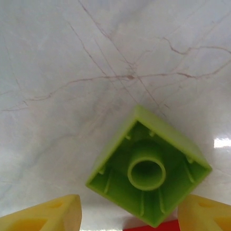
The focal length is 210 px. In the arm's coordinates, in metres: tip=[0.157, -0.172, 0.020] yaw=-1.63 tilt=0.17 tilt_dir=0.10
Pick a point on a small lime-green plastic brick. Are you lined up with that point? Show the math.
Small lime-green plastic brick: pixel (147, 167)
Going straight down, the gripper lands at: (129, 205)
Error right in the image ≈ 0.008 m
Error up in the image ≈ 0.019 m
Image right, in the arm's axes = (cos(yaw), sin(yaw)) = (cos(-1.63), sin(-1.63)) = (-0.059, -0.998)
Image up, in the arm's axes = (-sin(yaw), cos(yaw)) = (0.998, -0.059)
Move = error right × image right + error up × image up = 0.008 × (-0.059, -0.998) + 0.019 × (0.998, -0.059) = (0.018, -0.009) m
New position = tip + move = (0.157, -0.172) + (0.018, -0.009) = (0.175, -0.181) m
Length of the move = √(0.018² + (-0.009)²) = 0.02012 m
Lined up (within 0.02 m)? 0.02012 ≥ 0.02, so no
